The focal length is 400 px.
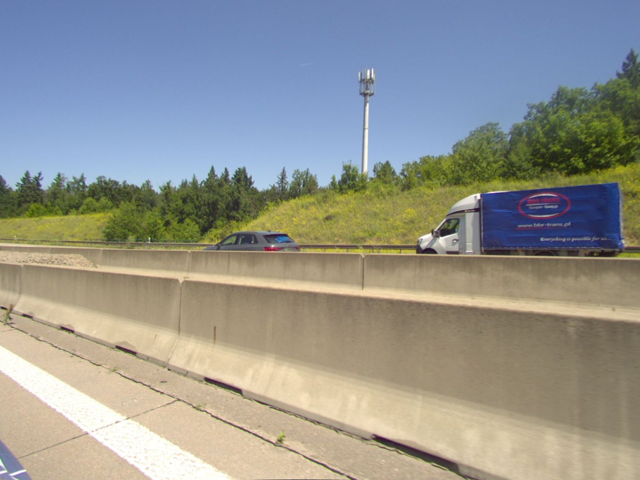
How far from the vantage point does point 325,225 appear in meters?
36.5

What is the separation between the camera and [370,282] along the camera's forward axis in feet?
25.3

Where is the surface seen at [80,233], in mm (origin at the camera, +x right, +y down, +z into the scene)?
(-42600, -1064, 69081)

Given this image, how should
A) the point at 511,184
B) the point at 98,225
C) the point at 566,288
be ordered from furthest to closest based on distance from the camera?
the point at 98,225
the point at 511,184
the point at 566,288

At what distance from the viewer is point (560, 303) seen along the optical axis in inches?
228

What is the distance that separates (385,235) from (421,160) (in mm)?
49813

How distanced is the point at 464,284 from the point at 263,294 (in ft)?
15.0

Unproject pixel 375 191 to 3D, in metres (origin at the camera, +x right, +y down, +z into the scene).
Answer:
(5.58, -4.82, 40.91)

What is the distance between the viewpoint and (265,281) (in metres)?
9.44

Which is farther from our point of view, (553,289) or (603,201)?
(603,201)

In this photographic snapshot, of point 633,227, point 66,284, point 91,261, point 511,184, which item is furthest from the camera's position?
point 511,184

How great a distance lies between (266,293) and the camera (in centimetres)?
924

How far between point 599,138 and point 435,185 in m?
11.8

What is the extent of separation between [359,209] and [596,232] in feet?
78.8

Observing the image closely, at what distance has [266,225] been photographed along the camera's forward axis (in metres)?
42.1

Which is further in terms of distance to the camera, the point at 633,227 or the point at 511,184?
the point at 511,184

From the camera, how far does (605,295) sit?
5501 millimetres

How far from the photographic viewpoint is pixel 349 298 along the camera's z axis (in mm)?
7827

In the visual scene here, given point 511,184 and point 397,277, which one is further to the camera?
point 511,184

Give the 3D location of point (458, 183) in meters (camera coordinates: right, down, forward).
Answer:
(12.03, -4.77, 35.37)

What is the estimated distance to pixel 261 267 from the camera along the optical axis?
9575mm

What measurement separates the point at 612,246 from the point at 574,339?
13849mm

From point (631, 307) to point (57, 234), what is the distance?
290ft
